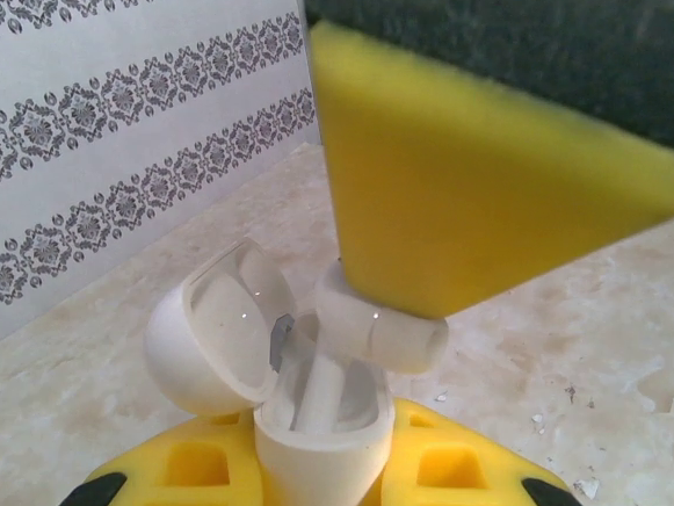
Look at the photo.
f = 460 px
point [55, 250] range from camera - 56.4 centimeters
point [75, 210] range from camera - 57.6 centimeters
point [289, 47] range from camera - 82.2 centimeters
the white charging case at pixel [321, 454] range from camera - 5.9 centimeters
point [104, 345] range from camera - 49.6 centimeters
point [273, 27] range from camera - 78.1 centimeters
